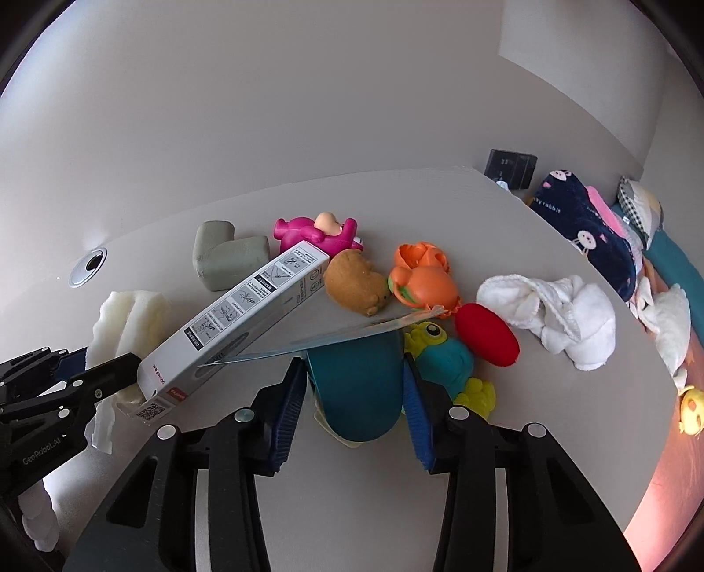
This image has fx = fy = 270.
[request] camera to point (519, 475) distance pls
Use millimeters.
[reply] About 52 mm.
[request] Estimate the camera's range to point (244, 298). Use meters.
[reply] About 0.155 m.
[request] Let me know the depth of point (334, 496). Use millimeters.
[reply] About 109 mm.
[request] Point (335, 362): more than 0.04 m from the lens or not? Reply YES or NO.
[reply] YES.
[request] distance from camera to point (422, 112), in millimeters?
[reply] About 296 mm.
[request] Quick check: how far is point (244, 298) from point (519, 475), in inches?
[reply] About 6.3 in.
